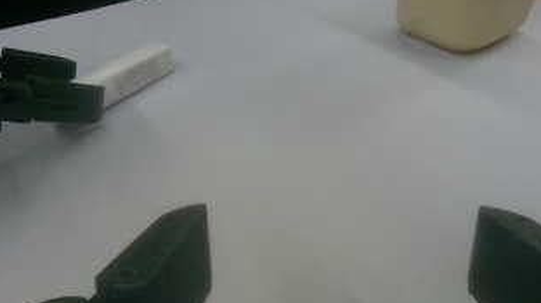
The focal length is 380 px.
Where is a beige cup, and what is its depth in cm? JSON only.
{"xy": [462, 21], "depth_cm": 26.3}
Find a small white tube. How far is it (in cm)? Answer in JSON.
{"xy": [123, 75], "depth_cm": 26.2}
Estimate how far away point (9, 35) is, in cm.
35.6
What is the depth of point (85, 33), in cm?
35.5
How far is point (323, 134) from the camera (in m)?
0.228
